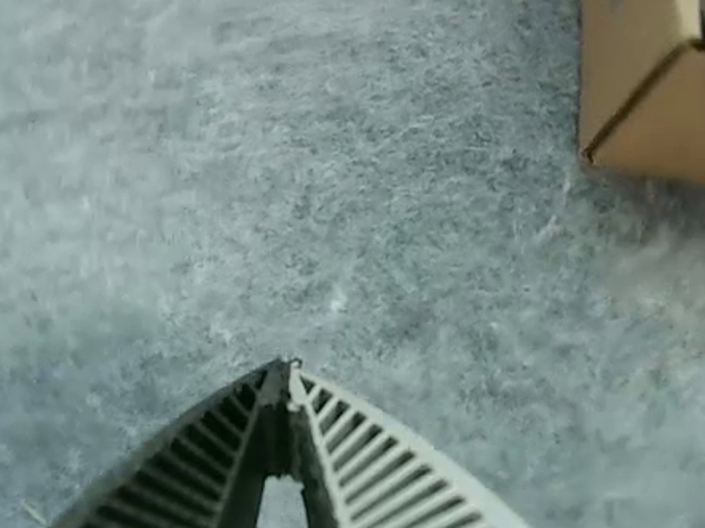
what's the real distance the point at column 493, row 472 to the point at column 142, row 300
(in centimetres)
9.1 cm.

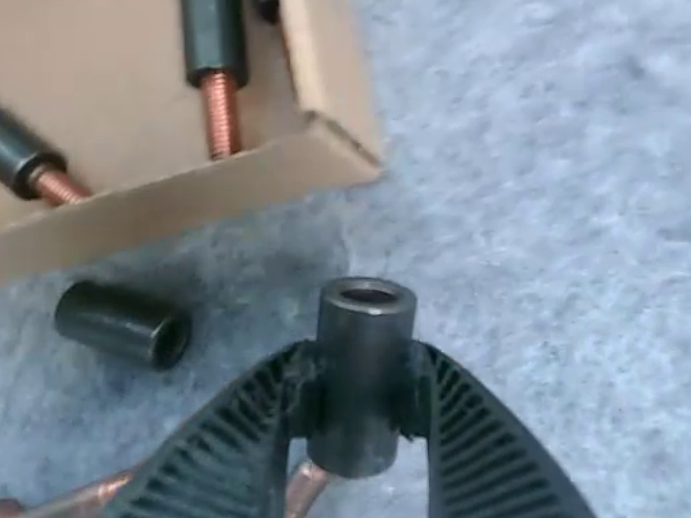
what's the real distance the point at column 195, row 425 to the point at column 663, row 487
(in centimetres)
11.3 cm.

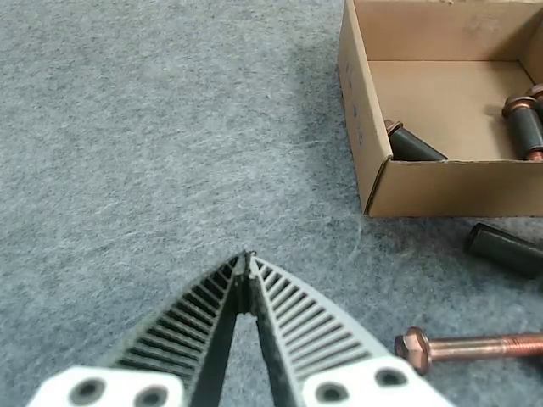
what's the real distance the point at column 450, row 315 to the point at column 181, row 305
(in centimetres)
14.2 cm.

